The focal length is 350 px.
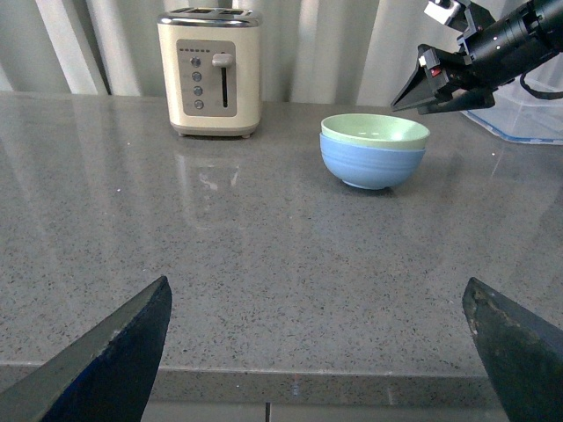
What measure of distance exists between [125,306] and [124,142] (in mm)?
557

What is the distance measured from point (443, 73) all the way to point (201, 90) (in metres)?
0.339

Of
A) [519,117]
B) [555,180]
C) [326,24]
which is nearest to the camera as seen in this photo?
[555,180]

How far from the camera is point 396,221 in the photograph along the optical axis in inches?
15.64

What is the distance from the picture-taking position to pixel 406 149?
39.0 centimetres

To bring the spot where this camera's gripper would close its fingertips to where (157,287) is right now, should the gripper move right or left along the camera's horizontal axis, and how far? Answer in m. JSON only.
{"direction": "left", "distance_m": 0.042}

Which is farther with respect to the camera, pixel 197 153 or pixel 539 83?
pixel 539 83

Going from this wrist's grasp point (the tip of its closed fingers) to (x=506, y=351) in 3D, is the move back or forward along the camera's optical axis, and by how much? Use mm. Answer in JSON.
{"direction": "back", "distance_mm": 18}

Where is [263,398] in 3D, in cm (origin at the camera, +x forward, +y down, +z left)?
(24.5, 12.8, 1.2)

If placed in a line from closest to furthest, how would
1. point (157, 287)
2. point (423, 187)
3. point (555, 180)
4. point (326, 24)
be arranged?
point (157, 287) < point (423, 187) < point (555, 180) < point (326, 24)

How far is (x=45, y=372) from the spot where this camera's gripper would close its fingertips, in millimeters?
65

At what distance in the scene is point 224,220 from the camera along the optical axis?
390mm

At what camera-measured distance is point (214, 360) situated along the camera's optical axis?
0.787ft

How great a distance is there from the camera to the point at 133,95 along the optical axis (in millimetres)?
812

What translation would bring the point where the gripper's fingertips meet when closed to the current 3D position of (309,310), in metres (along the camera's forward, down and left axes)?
(0.179, 0.054, -0.013)

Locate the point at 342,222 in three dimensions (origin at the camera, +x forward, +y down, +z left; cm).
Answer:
(39.1, 0.7, -6.8)

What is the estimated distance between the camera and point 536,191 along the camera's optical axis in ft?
1.569

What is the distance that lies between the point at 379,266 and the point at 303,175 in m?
0.202

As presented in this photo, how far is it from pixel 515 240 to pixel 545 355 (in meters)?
0.361

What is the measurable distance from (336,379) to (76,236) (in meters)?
0.287

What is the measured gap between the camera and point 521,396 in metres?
0.080

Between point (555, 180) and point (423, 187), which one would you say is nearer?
point (423, 187)

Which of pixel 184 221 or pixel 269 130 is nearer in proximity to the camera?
pixel 184 221

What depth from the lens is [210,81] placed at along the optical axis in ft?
1.728

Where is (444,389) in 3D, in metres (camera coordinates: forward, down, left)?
(0.239, 0.119, -0.112)

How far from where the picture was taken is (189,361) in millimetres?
239

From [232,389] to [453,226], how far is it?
0.967 feet
